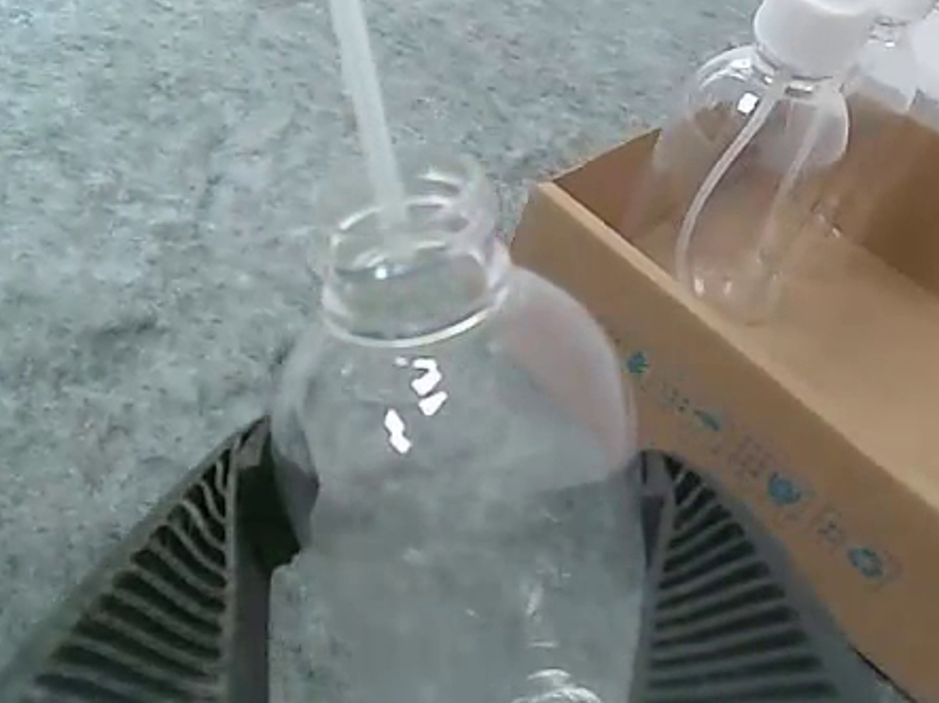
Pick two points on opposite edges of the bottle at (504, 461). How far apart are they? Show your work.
True span ≈ 4.3 cm
Edges: (281, 478), (632, 452)
Apparent span = √((632 − 281)² + (478 − 452)²) = 352 px
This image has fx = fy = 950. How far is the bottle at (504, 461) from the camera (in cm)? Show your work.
Distance = focal length × true span / apparent span = 950 × 4.3 / 352 = 11.6 cm
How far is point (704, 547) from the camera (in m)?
0.10
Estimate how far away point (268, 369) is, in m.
0.24
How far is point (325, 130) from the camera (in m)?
0.31
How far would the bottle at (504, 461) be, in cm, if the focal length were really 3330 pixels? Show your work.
Distance = focal length × true span / apparent span = 3330 × 4.3 / 352 = 40.7 cm
